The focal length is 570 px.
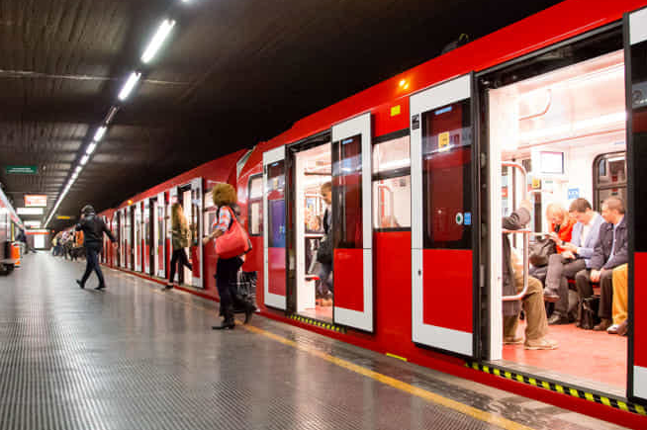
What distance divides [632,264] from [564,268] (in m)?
3.91

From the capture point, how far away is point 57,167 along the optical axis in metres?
23.4

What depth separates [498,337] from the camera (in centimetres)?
444

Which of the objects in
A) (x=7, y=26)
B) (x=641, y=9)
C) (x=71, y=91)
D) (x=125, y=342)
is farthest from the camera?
(x=71, y=91)

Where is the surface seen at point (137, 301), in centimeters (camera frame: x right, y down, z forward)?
(-347, 160, 1048)

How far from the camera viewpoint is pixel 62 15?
7584mm

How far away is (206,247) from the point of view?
1149 centimetres

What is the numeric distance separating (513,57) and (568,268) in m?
3.60

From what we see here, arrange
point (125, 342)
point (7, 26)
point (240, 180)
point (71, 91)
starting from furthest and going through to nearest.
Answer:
point (71, 91), point (240, 180), point (7, 26), point (125, 342)

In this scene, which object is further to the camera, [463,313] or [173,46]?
[173,46]

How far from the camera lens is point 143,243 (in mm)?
18732

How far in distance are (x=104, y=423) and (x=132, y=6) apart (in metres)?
5.76

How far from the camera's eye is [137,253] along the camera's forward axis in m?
20.1

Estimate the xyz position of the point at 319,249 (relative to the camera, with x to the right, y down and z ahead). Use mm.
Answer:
(-64, 467, 7637)

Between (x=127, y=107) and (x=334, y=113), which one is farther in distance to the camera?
(x=127, y=107)

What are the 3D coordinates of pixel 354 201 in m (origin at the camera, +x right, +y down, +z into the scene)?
(0.32, -0.14, 6.01)

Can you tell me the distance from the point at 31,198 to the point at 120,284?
2297cm

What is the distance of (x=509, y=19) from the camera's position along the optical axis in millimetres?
8360

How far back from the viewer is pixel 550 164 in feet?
28.5

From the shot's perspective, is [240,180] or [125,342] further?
[240,180]

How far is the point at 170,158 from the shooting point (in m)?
21.4

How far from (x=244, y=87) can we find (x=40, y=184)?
23.1 meters

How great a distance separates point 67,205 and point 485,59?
43120 mm
